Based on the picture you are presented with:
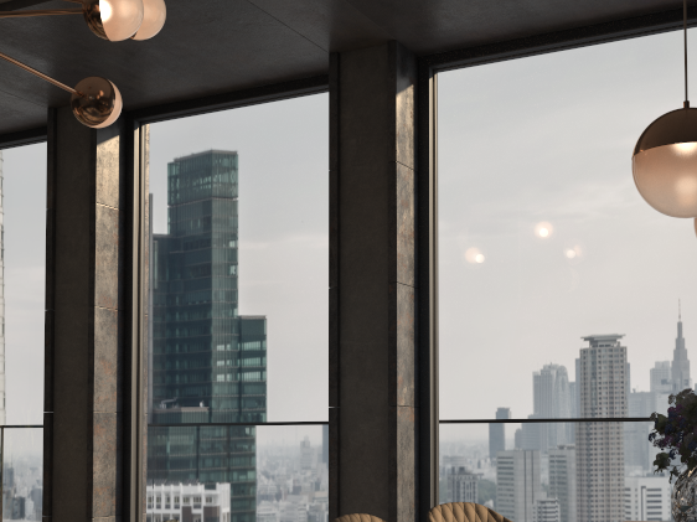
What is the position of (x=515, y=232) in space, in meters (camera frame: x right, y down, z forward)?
(0.82, -0.14, 5.43)

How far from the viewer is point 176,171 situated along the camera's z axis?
21.3ft

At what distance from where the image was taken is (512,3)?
16.8ft

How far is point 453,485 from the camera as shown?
5.38 meters

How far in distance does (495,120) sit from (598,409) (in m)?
1.53

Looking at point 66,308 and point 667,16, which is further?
point 66,308

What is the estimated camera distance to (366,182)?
556cm

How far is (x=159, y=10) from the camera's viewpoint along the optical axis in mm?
3834

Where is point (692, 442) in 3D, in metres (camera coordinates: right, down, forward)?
(0.81, 0.42, 2.54)

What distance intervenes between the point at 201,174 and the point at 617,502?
2993mm

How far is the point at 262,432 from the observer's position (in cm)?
595

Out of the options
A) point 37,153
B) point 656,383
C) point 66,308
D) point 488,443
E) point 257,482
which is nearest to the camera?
point 656,383

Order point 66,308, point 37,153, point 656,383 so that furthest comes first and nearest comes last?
point 37,153
point 66,308
point 656,383

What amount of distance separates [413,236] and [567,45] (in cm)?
117

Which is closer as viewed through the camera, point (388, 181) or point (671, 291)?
point (671, 291)

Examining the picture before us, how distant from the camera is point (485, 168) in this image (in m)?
5.55

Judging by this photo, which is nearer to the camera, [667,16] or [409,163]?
[667,16]

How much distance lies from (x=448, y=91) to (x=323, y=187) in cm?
84

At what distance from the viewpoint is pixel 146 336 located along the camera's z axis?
21.1ft

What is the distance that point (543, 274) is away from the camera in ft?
17.5

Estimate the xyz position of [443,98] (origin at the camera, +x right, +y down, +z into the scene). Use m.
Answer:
(0.48, -0.82, 5.73)

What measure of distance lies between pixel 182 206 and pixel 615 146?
252 centimetres

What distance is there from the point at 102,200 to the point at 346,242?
1.66 meters
